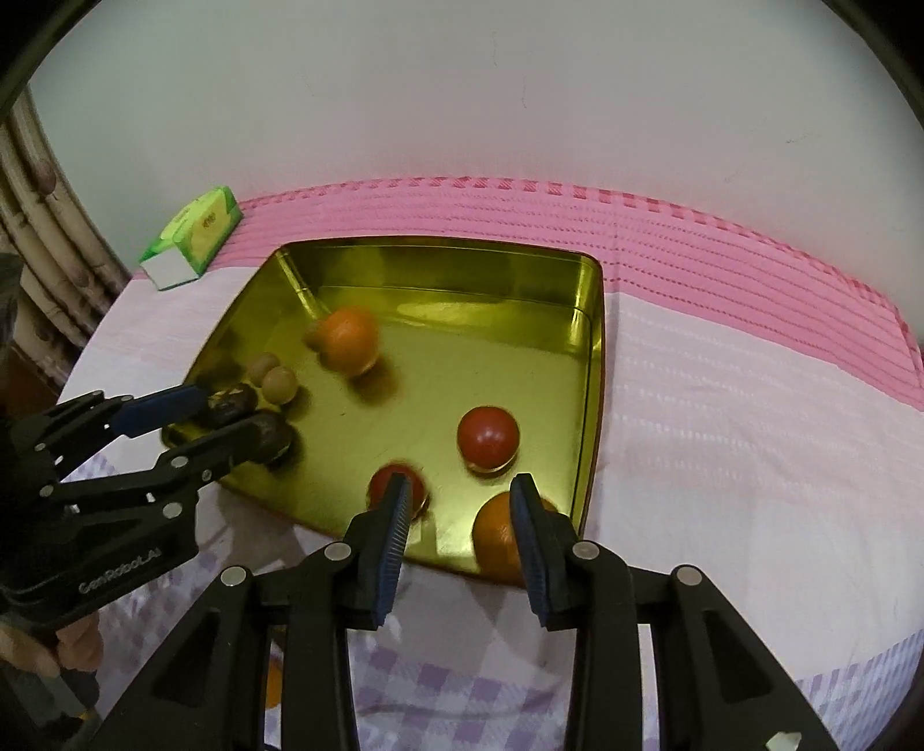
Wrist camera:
Operator: To switch this shot from landscape to portrait, suppose you rotate it a quarter turn to the right, clockwise. Would the orange fruit at (347, 335) then sit below or above the small red tomato at (489, 431)?
Robot: above
Operator: With image x growing to the right, if the target is the orange fruit at (347, 335) and the gripper is at the small red tomato at (489, 431), is the error (target x minus gripper x) positive or negative?
Robot: negative
